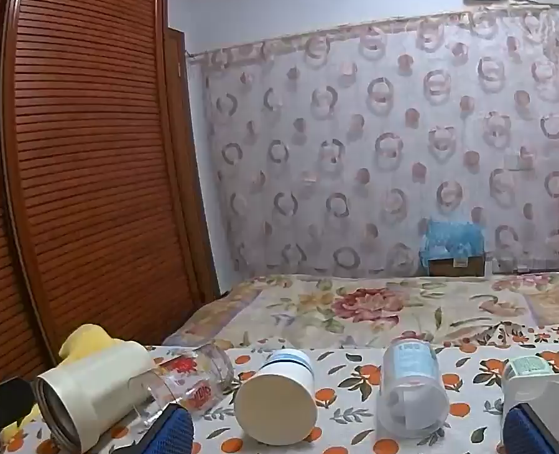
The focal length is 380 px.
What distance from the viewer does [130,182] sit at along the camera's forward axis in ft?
4.14

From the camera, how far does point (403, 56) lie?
1952 mm

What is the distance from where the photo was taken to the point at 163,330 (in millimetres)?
1317

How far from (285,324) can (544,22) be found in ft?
6.95

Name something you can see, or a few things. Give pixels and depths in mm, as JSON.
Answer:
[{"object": "green label", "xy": [530, 367], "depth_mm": 243}, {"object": "cream tumbler", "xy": [92, 392], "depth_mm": 324}, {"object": "translucent cup", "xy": [409, 386], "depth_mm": 260}]

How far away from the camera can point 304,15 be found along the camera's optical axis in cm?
214.5

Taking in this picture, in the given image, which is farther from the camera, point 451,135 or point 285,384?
point 451,135

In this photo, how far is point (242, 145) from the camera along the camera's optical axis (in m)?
2.40

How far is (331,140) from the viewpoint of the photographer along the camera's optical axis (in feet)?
7.21

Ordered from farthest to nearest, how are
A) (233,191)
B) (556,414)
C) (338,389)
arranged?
1. (233,191)
2. (338,389)
3. (556,414)

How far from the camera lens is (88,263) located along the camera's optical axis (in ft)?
3.46

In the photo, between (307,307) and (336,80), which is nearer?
(307,307)

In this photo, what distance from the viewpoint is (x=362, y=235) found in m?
2.21

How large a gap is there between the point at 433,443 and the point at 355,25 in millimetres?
2260

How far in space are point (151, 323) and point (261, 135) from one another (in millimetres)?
1436

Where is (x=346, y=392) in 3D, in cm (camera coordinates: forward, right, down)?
(35.3, 6.5, 16.4)

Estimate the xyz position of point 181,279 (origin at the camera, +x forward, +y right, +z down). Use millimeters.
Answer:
(1463, -388, 194)

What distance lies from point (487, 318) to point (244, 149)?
1.81 m
